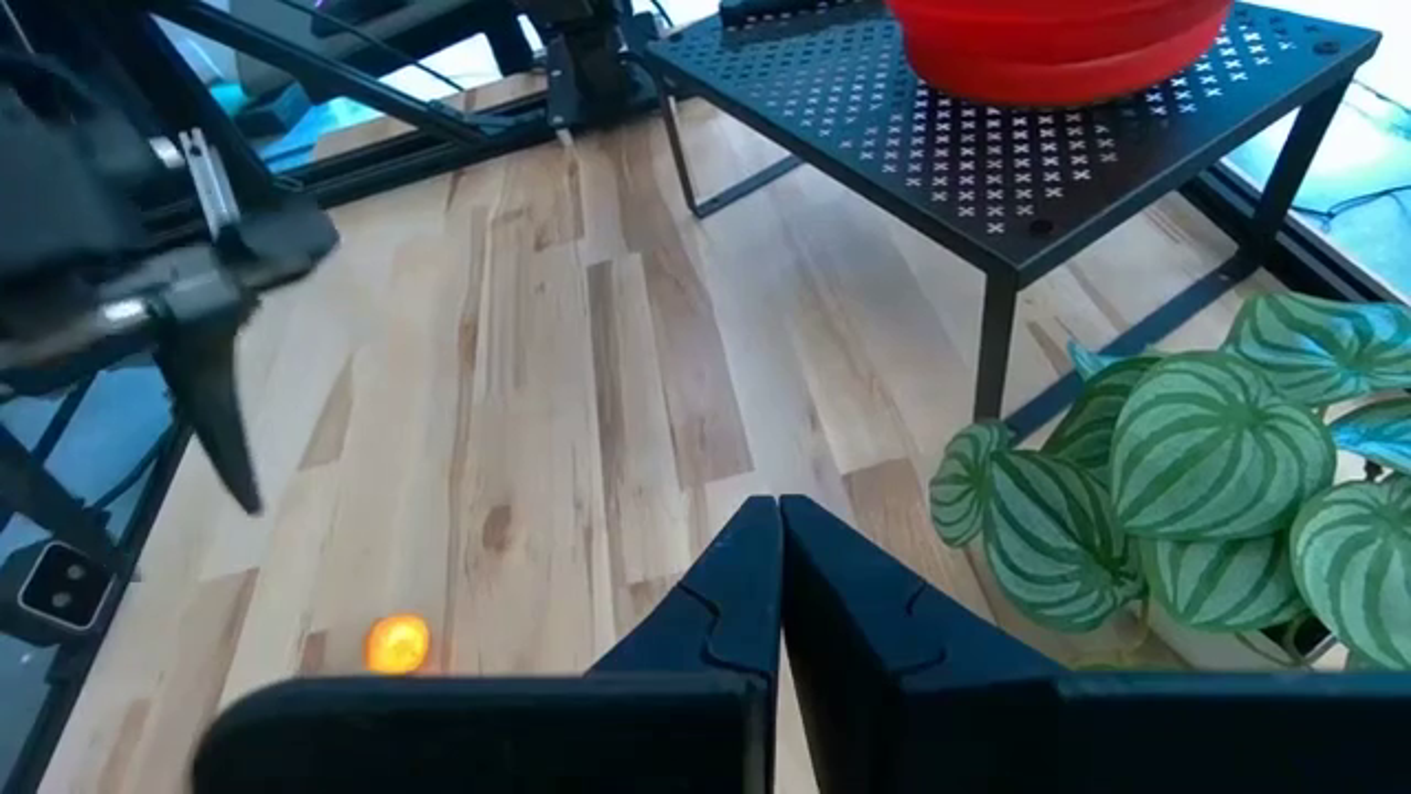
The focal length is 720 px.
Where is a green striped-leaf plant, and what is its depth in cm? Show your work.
Position in the image: (1222, 451)
Endpoints: (1223, 353), (1223, 539)
Span in the image = 539 - 353 = 186 px
True span: about 5.6 cm
Depth = focal length * true span / span in the image = 720 * 5.6 / 186 = 21.7 cm
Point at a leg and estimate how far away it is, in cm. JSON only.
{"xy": [1002, 285], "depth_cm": 28.3}
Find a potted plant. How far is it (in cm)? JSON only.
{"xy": [1178, 510], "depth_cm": 21.7}
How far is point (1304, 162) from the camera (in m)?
0.367
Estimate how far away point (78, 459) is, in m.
0.534
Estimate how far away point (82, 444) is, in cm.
54.7
